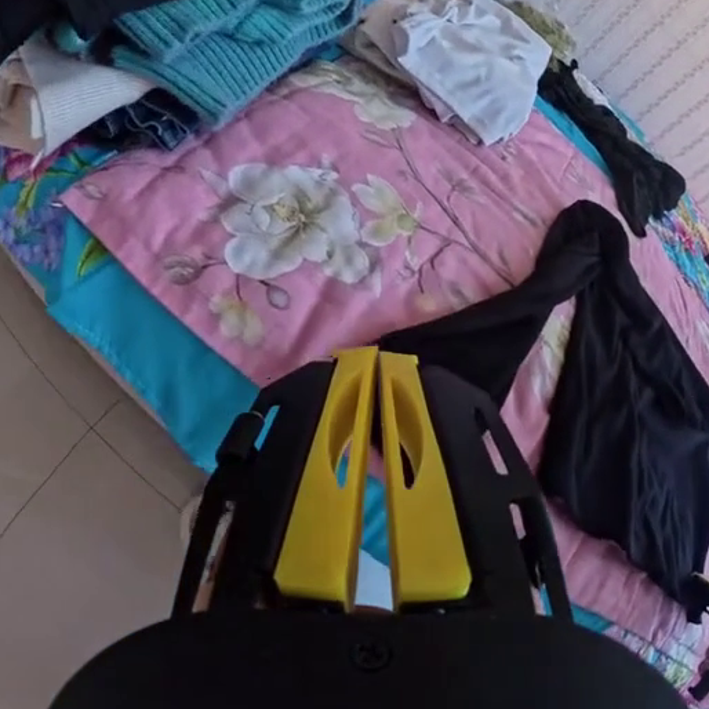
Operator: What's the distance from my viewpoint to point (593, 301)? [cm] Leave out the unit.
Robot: 43.5
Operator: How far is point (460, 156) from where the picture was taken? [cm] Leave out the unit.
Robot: 43.5
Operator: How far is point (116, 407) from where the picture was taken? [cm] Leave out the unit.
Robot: 67.9
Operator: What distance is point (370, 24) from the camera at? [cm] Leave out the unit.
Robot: 37.0
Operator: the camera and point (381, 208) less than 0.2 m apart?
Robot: No.
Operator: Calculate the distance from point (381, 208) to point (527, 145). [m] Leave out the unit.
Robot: 0.411
